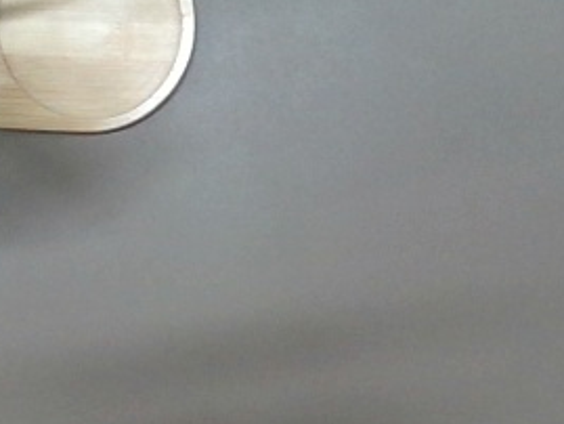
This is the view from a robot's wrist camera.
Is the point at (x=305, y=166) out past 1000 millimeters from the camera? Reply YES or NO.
NO.
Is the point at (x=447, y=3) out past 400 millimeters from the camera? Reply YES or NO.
YES.
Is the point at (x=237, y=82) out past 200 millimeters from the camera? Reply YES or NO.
YES.
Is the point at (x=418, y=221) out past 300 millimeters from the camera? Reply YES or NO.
YES.
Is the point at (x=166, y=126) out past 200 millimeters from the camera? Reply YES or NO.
YES.
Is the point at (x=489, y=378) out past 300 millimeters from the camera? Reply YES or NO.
YES.
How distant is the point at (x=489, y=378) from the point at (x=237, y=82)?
~261 millimeters.
